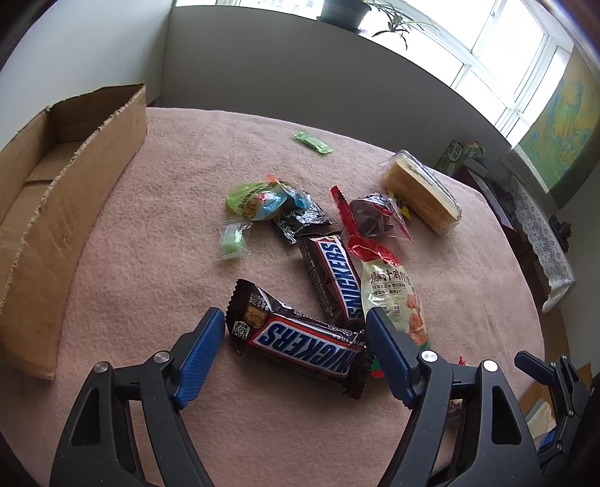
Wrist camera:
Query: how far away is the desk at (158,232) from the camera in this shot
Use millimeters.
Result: Depth: 143 millimeters.
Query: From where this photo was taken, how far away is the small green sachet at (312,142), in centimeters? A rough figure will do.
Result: Approximately 26 centimeters.
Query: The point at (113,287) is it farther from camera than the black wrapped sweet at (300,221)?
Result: no
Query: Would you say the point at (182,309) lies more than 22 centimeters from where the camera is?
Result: no
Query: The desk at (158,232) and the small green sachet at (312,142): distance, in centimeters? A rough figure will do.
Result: Around 21 centimeters, point to point.
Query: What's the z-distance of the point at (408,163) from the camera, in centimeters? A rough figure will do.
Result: About 24 centimeters from the camera.
